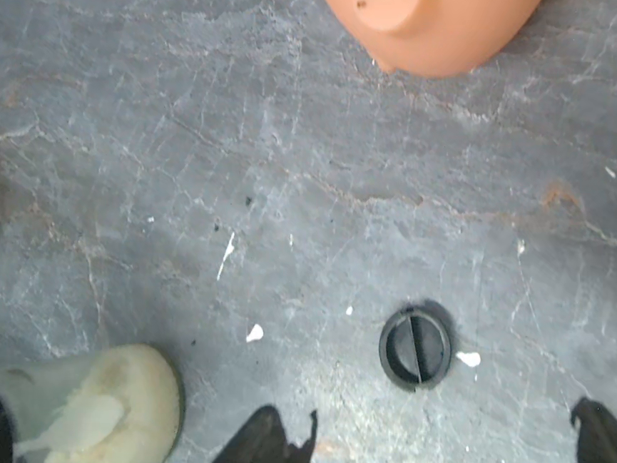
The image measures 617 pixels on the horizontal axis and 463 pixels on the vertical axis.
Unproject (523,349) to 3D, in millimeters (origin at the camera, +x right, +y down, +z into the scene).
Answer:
(98, 51, 211)

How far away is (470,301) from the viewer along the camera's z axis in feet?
0.737

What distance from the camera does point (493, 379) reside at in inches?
8.56

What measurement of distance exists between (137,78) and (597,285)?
0.304m

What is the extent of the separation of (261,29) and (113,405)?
7.93 inches

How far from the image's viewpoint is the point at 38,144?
0.382m

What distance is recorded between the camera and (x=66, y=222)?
36.0 cm

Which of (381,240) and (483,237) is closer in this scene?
(483,237)

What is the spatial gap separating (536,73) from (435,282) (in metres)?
0.110

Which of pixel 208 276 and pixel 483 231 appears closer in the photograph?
pixel 483 231

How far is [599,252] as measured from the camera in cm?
19.5

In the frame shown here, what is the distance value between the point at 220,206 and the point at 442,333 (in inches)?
5.82

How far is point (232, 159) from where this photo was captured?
11.81 inches

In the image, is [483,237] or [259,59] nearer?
[483,237]

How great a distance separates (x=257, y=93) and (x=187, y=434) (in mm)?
179

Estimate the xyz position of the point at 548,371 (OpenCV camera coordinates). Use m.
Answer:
(0.107, 0.059, 0.205)

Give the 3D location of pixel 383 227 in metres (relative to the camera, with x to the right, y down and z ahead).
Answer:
(0.040, -0.002, 0.249)

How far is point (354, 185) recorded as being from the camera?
0.851ft

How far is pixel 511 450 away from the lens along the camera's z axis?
21.2cm

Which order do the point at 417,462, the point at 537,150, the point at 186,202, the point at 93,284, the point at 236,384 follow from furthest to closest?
the point at 93,284
the point at 186,202
the point at 236,384
the point at 417,462
the point at 537,150

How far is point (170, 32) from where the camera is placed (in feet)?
1.093

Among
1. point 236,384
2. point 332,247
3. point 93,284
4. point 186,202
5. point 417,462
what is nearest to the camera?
point 417,462

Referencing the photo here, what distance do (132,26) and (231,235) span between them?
16.3 cm
